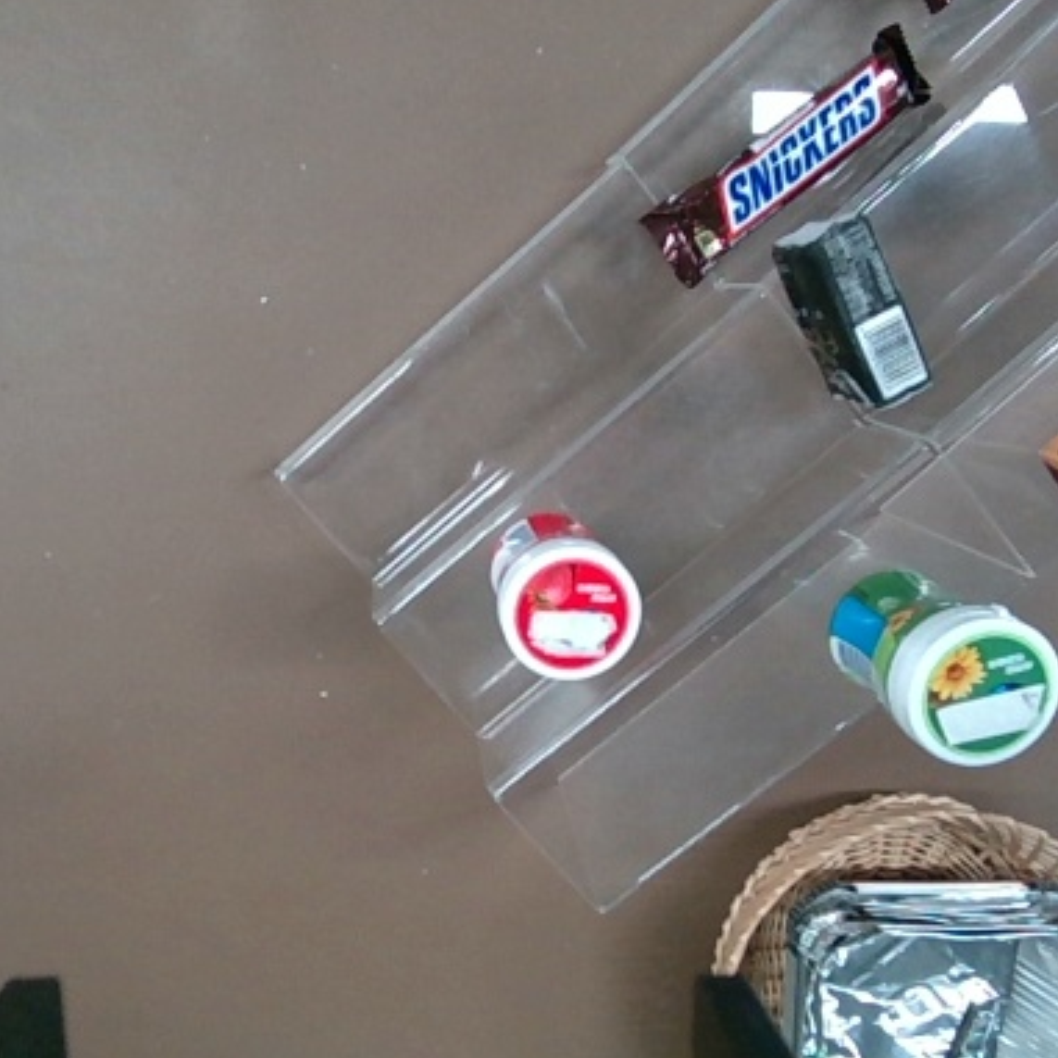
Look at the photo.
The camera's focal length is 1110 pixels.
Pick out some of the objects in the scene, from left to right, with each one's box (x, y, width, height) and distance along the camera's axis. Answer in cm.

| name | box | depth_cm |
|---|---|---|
| white tub red lid | [492, 517, 149, 163] | 38.4 |
| chocolate bar | [641, 25, 289, 261] | 45.8 |
| chocolate bar | [772, 217, 158, 188] | 41.4 |

